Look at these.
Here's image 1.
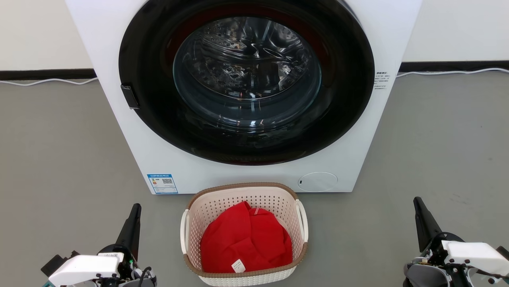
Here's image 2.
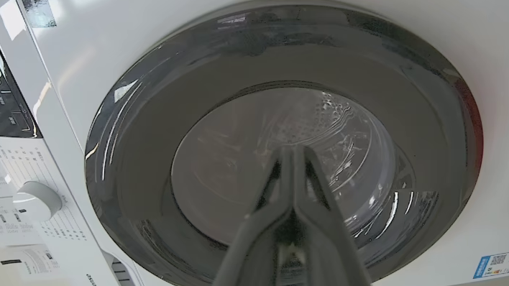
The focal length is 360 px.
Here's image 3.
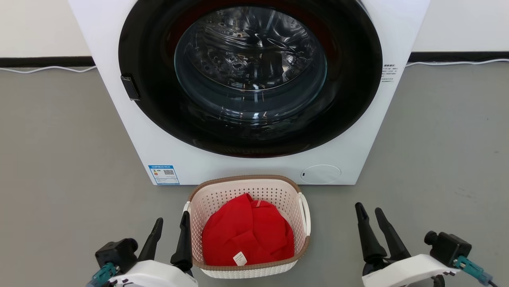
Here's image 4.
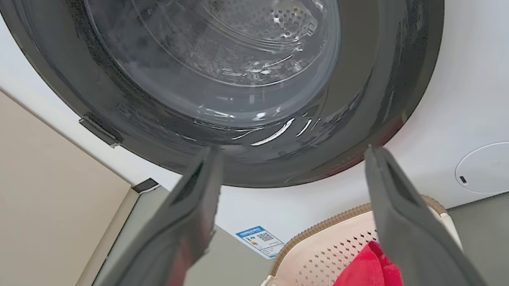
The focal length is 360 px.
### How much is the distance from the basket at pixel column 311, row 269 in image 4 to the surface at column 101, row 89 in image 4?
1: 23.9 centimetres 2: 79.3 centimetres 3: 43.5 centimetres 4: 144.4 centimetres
3

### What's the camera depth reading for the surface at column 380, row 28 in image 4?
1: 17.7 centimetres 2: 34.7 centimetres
2

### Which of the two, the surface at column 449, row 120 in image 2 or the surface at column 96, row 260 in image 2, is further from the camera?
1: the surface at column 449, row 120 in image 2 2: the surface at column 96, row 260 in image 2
2

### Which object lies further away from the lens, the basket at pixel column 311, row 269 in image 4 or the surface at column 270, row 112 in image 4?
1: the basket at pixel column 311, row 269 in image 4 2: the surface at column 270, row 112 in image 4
1

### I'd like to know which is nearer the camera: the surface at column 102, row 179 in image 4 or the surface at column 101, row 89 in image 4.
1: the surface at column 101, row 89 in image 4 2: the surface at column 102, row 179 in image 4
1

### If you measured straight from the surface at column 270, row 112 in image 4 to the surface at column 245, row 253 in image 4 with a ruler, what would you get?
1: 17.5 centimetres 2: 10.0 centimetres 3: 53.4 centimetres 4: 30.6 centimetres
3

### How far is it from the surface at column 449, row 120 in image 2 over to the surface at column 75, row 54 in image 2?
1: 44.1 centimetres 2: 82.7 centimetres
1

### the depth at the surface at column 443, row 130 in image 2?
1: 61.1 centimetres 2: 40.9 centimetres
2

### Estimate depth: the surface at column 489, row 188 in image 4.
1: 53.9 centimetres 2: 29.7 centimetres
1

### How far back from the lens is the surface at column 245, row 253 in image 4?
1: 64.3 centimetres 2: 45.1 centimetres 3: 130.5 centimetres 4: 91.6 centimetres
4

